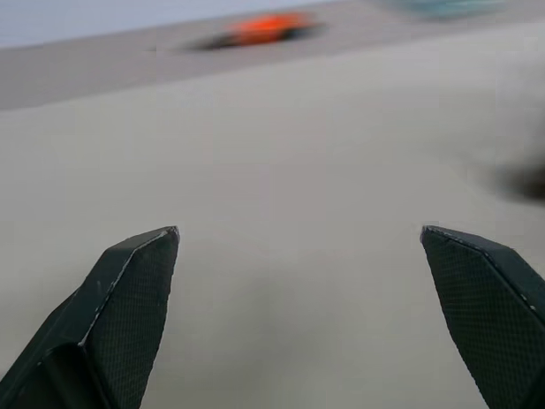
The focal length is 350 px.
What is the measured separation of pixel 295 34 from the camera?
1.521 feet

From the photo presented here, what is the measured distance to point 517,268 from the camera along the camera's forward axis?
0.069m

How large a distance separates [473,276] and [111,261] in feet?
0.254

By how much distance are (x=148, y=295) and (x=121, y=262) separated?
0.012m

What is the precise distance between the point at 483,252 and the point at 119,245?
3.17 inches

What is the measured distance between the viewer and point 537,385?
2.36 inches

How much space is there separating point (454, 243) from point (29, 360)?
0.089 meters

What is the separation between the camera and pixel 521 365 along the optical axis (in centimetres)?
6.2

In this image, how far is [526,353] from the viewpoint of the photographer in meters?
0.061

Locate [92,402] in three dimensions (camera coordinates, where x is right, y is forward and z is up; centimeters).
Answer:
(-3.1, 5.9, -3.5)

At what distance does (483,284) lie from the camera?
7.2 centimetres

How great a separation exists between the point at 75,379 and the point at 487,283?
79mm

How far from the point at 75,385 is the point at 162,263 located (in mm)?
35

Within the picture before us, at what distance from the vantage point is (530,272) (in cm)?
6.8

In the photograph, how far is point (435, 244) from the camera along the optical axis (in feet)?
0.307

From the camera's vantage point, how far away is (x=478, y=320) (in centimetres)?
7.4

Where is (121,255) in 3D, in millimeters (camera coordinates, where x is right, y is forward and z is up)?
(-31, 72, -11)

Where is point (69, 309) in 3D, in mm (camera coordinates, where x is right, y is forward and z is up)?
(-36, 61, -19)
